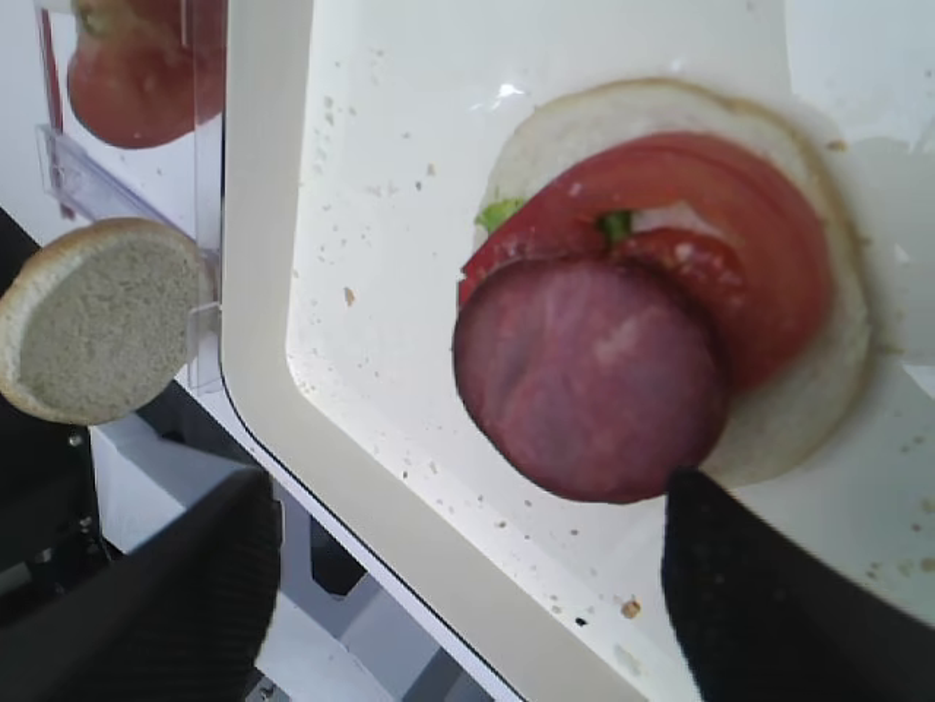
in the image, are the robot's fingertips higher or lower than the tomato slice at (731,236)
Lower.
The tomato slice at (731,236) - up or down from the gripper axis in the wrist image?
Up.
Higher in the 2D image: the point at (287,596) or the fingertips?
The fingertips.
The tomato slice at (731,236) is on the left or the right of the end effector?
Right.
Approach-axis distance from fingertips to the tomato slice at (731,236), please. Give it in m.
About 0.029 metres.
